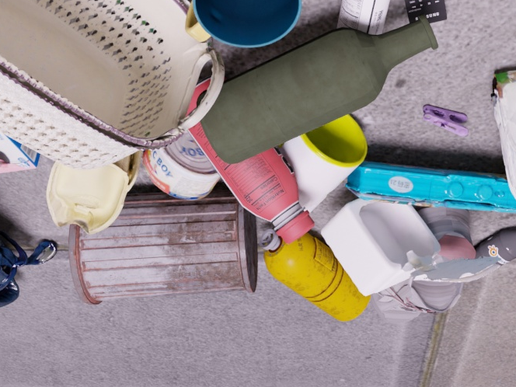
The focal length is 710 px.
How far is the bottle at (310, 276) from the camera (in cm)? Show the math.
Edge pixels: (264, 245), (363, 311)
Actual span ~ 15.0 cm
Span in pixels = sqrt((363 - 264)**2 + (311 - 245)**2) = 119 px
Depth = focal length * actual span / span in pixels = 710 * 15.0 / 119 = 89.5 cm
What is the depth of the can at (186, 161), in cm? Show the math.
Edge pixels: (177, 138), (206, 196)
Actual span ~ 6.8 cm
Span in pixels = sqrt((206 - 177)**2 + (196 - 138)**2) = 65 px
Depth = focal length * actual span / span in pixels = 710 * 6.8 / 65 = 74.3 cm
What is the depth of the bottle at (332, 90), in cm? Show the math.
Edge pixels: (204, 133), (433, 31)
Actual span ~ 21.6 cm
Span in pixels = sqrt((433 - 204)**2 + (133 - 31)**2) = 251 px
Depth = focal length * actual span / span in pixels = 710 * 21.6 / 251 = 61.1 cm
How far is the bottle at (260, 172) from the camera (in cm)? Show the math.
Edge pixels: (196, 87), (303, 236)
Actual span ~ 17.9 cm
Span in pixels = sqrt((303 - 196)**2 + (236 - 87)**2) = 183 px
Depth = focal length * actual span / span in pixels = 710 * 17.9 / 183 = 69.4 cm
